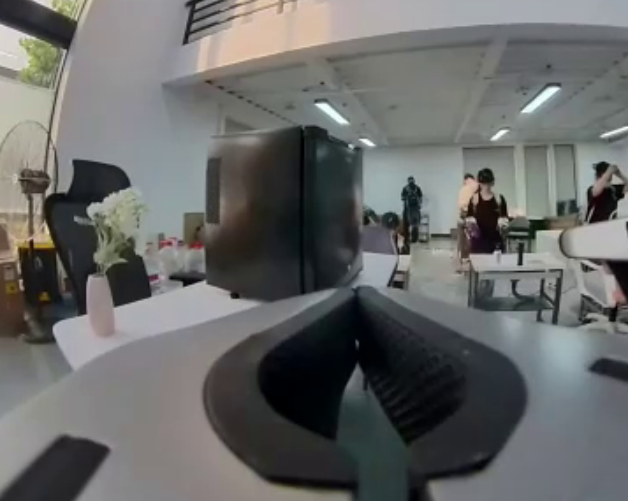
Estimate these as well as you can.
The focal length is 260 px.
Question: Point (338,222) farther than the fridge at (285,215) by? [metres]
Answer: 0.12 m

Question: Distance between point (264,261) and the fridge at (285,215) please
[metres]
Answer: 0.15 m

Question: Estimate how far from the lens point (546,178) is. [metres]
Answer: 4.50 m

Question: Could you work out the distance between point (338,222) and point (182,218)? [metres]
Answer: 3.37 m

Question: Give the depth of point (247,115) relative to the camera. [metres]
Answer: 4.22 m

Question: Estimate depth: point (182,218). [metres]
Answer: 3.58 m

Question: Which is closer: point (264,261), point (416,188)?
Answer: point (264,261)

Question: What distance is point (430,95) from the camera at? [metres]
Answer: 3.34 m

